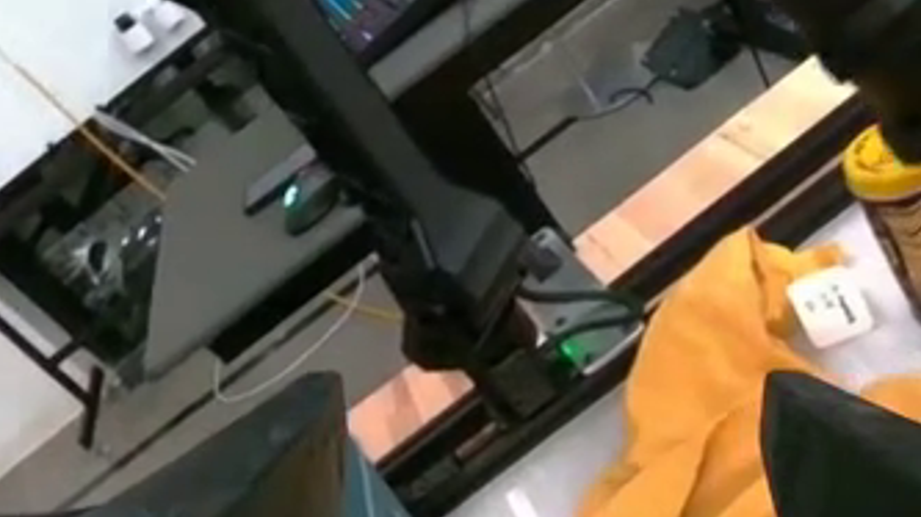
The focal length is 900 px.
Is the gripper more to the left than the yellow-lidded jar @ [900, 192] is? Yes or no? Yes
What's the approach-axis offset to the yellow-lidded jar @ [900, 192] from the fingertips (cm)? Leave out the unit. 32
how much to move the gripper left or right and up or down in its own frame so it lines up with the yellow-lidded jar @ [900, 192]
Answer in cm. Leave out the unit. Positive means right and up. [19, -7]
